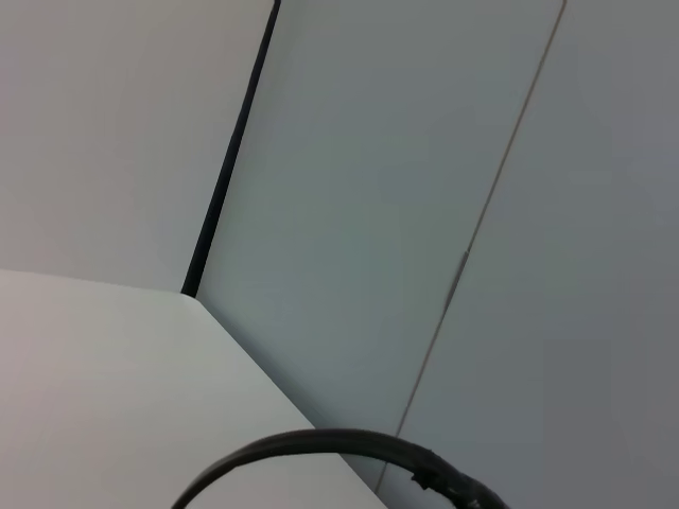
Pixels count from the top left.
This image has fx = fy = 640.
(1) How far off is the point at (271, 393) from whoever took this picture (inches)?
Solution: 22.5
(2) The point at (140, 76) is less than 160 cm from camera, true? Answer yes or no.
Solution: Yes.
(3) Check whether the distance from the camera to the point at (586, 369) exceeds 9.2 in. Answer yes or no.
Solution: Yes.
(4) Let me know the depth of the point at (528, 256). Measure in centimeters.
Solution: 39.5
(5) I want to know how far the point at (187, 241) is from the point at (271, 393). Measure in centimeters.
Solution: 29.0
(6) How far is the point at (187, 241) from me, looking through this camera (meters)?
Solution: 0.791
